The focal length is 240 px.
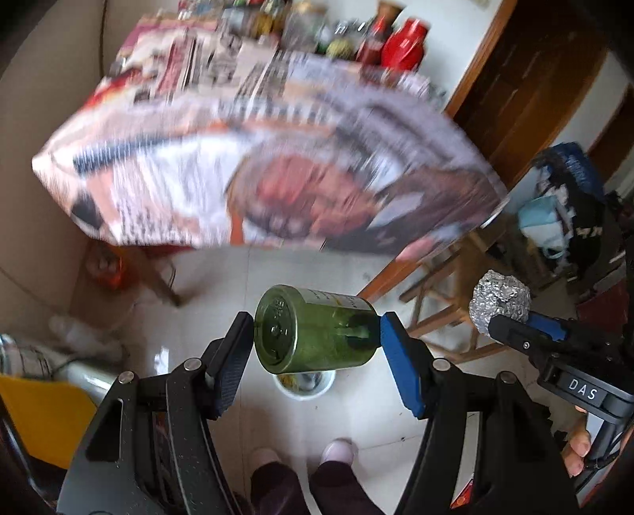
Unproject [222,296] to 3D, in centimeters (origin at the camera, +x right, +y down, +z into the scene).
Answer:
(-35.0, 15.2, 84.9)

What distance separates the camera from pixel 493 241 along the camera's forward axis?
68.7cm

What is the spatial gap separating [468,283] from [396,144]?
47.8 cm

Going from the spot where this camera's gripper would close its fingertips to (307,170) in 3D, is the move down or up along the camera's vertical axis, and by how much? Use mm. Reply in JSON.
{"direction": "up", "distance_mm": 129}

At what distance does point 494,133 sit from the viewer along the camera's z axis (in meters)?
1.25

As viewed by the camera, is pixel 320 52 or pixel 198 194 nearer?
pixel 198 194

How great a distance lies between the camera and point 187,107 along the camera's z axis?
24.6 cm

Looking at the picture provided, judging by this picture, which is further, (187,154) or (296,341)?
(187,154)

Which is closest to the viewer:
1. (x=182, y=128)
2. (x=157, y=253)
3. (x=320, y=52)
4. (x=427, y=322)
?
(x=182, y=128)

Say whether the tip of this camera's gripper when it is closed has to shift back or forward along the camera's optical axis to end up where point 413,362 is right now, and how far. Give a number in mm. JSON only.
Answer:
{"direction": "back", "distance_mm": 55}

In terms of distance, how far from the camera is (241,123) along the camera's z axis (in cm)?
24.1

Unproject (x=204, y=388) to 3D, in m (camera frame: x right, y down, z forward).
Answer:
(-0.039, 0.046, 0.068)

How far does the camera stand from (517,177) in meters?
1.17

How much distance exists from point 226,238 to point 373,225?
22.7 cm

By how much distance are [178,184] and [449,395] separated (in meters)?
0.32

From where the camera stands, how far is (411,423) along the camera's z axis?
29.40 inches

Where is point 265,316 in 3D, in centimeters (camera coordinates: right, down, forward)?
(-2.4, 2.9, 11.1)

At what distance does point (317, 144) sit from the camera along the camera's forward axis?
0.801 feet

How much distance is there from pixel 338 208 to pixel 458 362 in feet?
2.84

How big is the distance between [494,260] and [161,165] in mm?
869

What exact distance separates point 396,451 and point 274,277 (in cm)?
85.8

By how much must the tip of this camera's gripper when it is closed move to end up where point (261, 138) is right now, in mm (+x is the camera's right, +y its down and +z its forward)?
(-58, -159, 102)

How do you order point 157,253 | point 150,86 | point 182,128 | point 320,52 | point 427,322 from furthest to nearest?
point 157,253 > point 427,322 > point 320,52 > point 150,86 > point 182,128

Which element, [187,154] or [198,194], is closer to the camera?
[187,154]

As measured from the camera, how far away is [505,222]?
1.34 metres

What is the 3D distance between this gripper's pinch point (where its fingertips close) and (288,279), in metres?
0.83

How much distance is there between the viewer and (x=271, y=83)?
32.0cm
